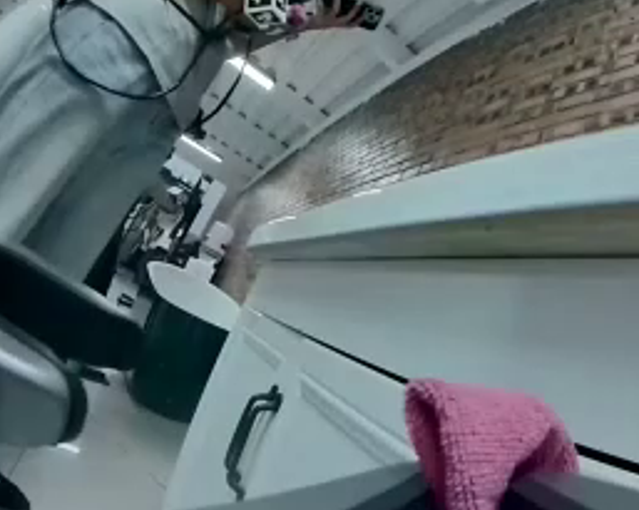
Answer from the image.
Input: I need to know which of the point at column 466, row 259 and the point at column 326, row 374 is farther from the camera.
Output: The point at column 326, row 374 is the more distant one.
Input: What distance is the point at column 361, row 466 from the camera at, in inches? Roughly is fine.
Output: About 9 in from the camera.
Input: What's the distance between the point at column 220, row 386 and the point at column 326, row 374, in inches? Roughly is fine.
Output: Looks like 15 in.
Input: Which has the larger distance to the camera, the point at column 220, row 386 or the point at column 170, row 384?
Output: The point at column 170, row 384 lies farther out.
